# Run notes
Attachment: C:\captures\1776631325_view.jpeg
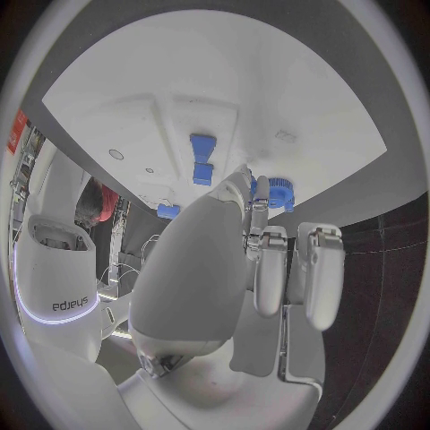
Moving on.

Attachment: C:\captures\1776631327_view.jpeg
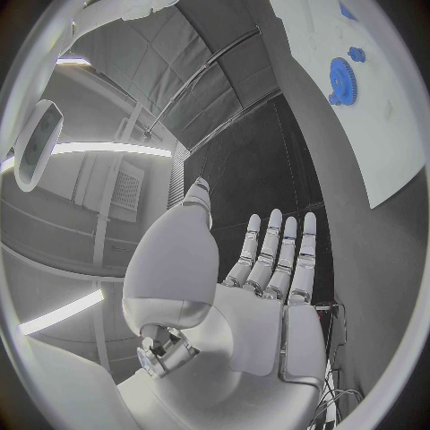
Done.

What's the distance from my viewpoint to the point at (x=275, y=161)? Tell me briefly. About 77.9 centimeters.
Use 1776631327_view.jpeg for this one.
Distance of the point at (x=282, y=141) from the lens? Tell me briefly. Estimated at 75.1 centimeters.
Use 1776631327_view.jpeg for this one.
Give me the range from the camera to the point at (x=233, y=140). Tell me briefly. Roughly 101.9 centimeters.
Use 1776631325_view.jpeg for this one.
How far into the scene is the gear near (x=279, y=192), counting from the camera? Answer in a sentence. I'd say 14.7 centimeters.
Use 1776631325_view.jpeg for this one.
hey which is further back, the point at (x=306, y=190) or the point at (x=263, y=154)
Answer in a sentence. The point at (x=306, y=190) is more distant.
